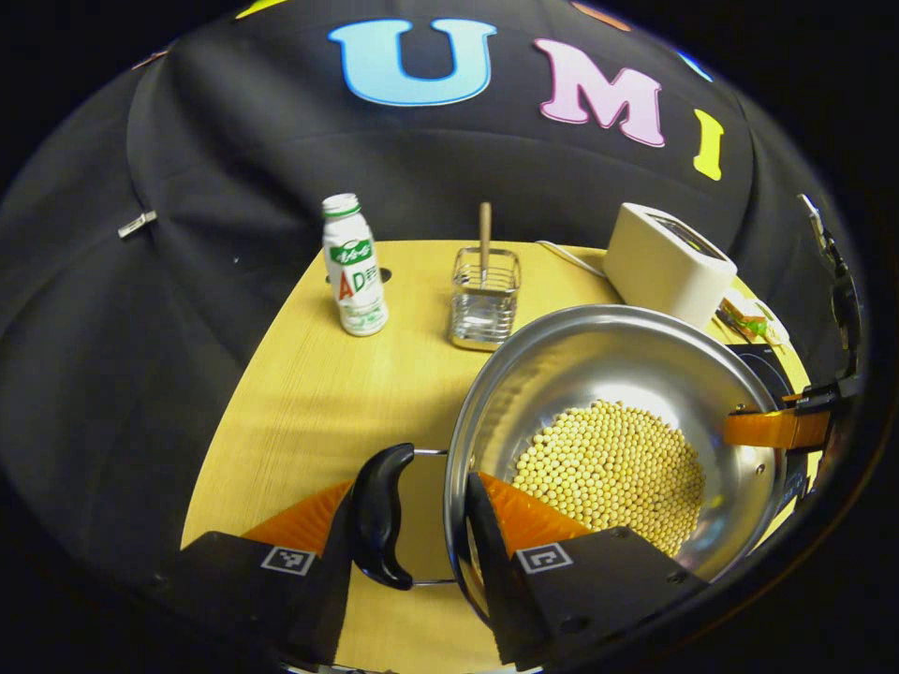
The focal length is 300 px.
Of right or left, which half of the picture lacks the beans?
left
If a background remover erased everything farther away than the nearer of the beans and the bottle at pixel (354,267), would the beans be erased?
no
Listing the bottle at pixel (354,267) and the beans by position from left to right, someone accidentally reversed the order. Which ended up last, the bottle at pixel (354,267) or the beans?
the bottle
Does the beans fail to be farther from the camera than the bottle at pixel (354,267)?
yes
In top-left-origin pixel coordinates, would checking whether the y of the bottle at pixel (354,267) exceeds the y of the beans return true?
no
